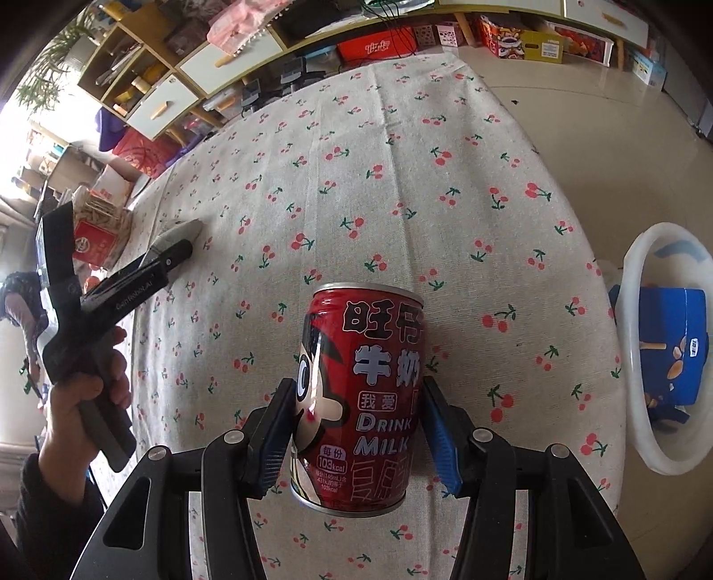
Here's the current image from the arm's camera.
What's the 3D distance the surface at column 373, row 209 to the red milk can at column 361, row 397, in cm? 11.8
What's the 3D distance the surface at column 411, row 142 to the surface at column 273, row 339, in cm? 16.4
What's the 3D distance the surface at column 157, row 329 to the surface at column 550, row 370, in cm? 31.9
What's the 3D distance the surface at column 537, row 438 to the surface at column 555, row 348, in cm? 4.6
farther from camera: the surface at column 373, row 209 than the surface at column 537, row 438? yes
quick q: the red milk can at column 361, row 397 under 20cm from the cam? yes
